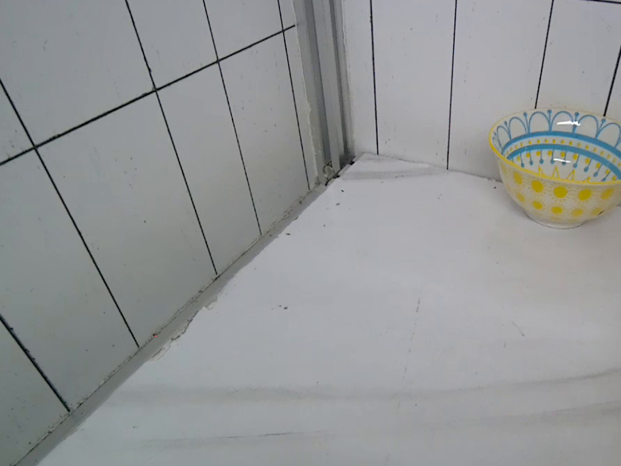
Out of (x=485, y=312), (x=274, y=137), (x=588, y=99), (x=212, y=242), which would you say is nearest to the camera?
(x=485, y=312)

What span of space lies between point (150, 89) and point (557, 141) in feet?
0.961

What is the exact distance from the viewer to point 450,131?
1.286 feet

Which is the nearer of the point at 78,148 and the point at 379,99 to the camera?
the point at 78,148

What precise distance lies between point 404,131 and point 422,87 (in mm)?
42

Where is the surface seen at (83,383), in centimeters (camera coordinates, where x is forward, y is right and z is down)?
(29.2, -12.1, 8.1)

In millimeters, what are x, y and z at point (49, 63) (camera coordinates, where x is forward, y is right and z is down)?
(312, -136, -84)

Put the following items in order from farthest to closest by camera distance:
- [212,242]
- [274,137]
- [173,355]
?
[274,137], [212,242], [173,355]

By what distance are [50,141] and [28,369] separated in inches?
4.83

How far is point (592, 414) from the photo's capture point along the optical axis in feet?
0.658

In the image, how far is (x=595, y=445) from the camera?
0.619 feet

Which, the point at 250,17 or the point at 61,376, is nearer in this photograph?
the point at 61,376

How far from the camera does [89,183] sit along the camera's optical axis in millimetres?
341

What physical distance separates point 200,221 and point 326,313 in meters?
0.152

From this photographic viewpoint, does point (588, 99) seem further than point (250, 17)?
No

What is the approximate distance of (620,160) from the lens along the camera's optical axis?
0.320 metres

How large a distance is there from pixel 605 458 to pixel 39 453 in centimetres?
27.2

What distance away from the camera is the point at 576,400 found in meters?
0.209

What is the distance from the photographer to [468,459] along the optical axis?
0.197 metres

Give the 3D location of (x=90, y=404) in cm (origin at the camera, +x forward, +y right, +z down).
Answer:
(27.8, -11.3, 8.7)

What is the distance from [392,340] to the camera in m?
0.264

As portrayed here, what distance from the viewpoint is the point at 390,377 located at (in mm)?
242

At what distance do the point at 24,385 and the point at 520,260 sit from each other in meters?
0.302
